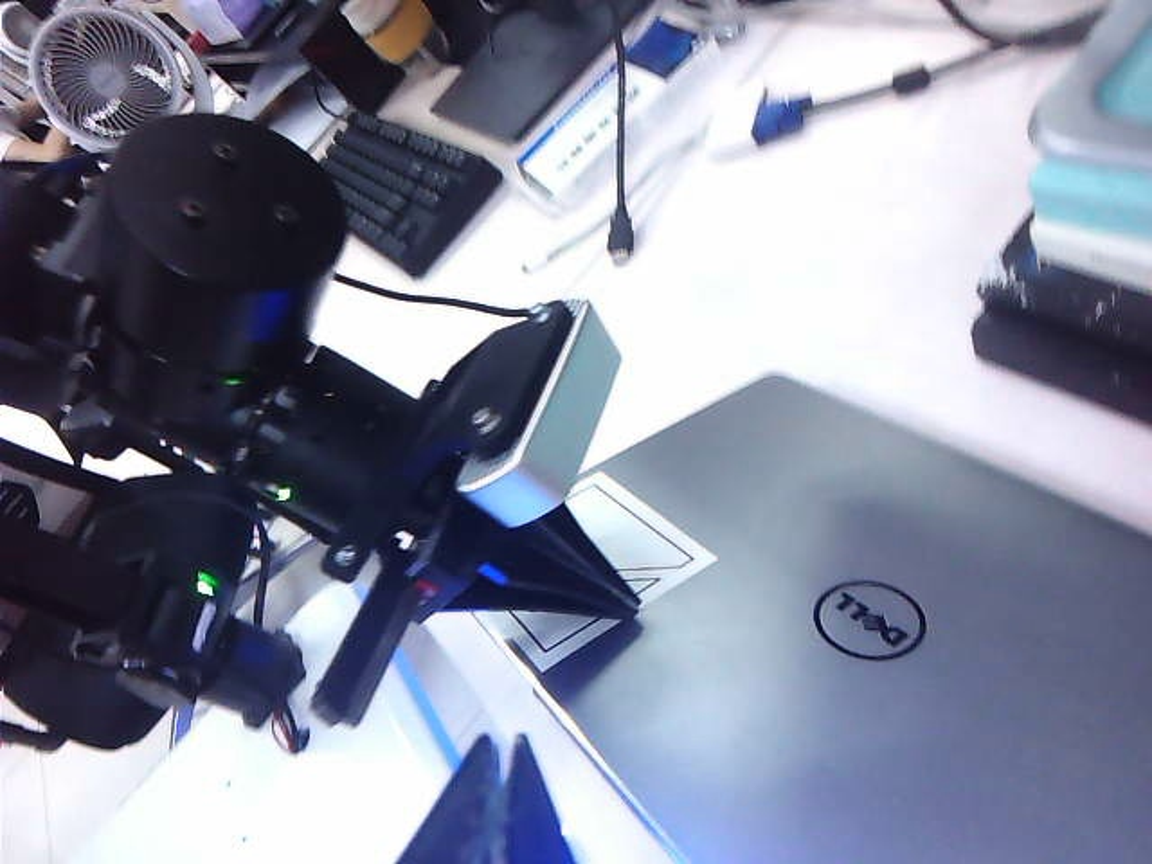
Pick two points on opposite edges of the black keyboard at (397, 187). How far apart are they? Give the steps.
Physical size ≈ 13.2 cm
Edges: (361, 239), (433, 138)
Size in pixels = sqrt((433 - 361)^2 + (239 - 138)^2) = 124 px
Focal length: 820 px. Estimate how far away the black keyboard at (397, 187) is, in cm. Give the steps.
Depth = focal length * physical size / size in pixels = 820 * 13.2 / 124 = 87.3 cm
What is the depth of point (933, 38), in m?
0.57
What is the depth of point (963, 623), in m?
0.32
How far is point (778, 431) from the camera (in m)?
0.43
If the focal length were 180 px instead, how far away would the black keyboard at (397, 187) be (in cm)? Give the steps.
Depth = focal length * physical size / size in pixels = 180 * 13.2 / 124 = 19.2 cm
